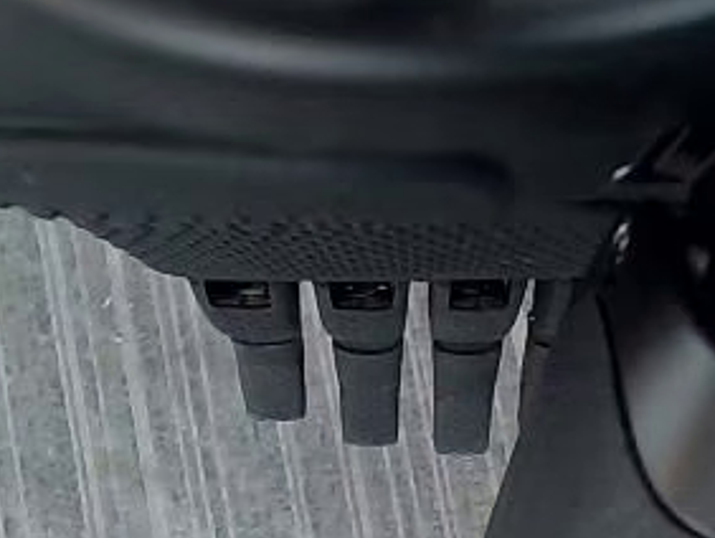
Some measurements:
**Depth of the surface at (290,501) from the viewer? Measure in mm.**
About 571 millimeters.

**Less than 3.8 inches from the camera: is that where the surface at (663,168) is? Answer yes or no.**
Yes.

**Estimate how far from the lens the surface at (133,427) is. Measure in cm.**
About 59.9 centimeters.

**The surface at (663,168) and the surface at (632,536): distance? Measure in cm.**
About 2.8 centimeters.

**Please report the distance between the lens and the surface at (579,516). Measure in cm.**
About 6.0 centimeters.

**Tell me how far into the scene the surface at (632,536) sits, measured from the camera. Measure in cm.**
About 5.6 centimeters.

